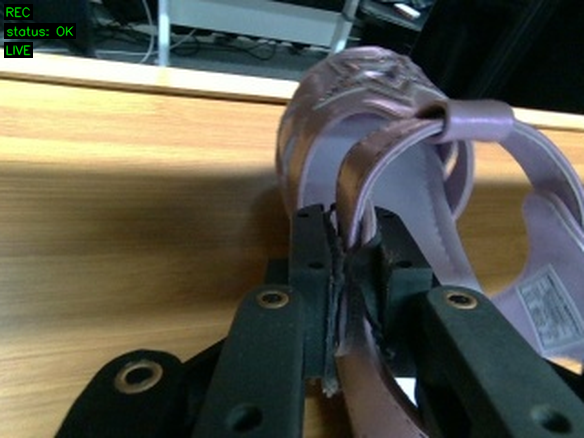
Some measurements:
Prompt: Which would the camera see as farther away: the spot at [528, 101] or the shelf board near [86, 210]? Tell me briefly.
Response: The spot at [528, 101], it's more distant.

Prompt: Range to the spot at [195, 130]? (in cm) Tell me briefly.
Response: Estimated at 19.6 cm.

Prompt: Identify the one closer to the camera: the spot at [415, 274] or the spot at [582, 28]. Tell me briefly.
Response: Going with the spot at [415, 274].

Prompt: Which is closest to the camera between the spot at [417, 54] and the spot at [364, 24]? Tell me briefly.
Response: The closer one is the spot at [417, 54].

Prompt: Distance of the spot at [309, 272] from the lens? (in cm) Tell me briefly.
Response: Approximately 7.8 cm.

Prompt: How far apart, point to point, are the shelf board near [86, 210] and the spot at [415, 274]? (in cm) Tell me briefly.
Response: Close to 12.4 cm.

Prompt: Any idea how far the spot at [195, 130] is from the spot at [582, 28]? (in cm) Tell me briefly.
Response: Estimated: 126.5 cm.

